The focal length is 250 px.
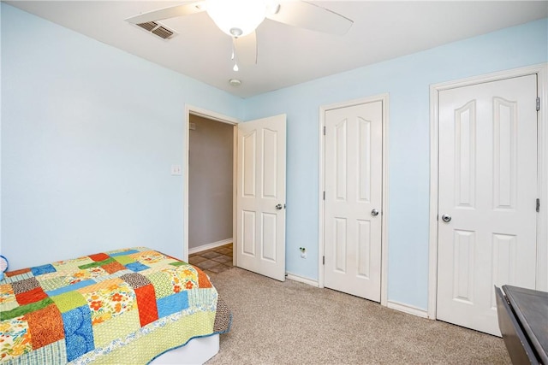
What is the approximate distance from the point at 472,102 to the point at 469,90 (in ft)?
0.33

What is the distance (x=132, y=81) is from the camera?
7.63ft

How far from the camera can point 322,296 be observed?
2592 millimetres

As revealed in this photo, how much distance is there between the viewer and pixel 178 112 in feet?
8.85

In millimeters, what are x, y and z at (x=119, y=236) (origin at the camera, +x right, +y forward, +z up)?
(-1396, 2242, -487)

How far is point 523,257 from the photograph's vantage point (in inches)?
71.9

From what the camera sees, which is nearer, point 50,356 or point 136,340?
point 50,356

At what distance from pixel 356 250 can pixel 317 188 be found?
777mm

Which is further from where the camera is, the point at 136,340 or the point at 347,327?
the point at 347,327

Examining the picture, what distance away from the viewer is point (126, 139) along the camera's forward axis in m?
2.29

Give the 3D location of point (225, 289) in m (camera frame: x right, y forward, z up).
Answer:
(-0.53, 2.74, -1.18)

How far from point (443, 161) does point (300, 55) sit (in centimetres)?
157

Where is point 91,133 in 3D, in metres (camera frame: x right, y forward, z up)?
(-1.52, 2.06, 0.41)

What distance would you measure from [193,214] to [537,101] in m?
4.22

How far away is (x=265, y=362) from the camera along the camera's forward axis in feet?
5.39

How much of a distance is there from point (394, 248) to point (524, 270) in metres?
0.88

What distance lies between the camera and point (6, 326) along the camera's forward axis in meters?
1.03

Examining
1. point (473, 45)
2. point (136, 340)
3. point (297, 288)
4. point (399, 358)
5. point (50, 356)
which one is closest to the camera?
point (50, 356)

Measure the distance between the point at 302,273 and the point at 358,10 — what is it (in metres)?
2.62

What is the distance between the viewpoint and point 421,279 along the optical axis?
222cm

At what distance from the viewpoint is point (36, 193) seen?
1.80 metres

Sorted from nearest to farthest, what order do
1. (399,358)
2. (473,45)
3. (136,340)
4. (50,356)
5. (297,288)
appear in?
1. (50,356)
2. (136,340)
3. (399,358)
4. (473,45)
5. (297,288)

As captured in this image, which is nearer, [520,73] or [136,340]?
[136,340]
